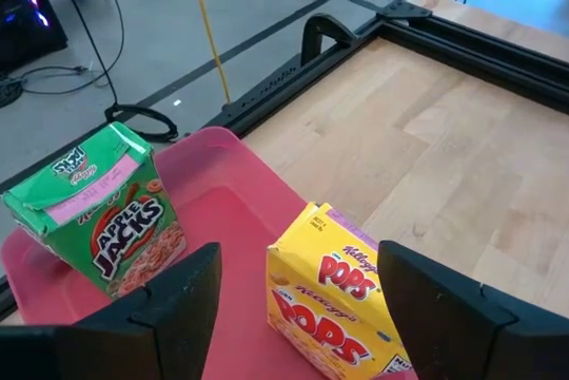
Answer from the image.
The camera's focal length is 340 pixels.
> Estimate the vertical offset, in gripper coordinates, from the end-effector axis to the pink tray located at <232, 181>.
1.7 inches down
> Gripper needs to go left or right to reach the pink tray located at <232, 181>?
Left
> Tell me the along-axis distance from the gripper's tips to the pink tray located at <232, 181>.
Approximately 8.3 inches
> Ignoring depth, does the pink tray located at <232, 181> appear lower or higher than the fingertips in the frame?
Higher
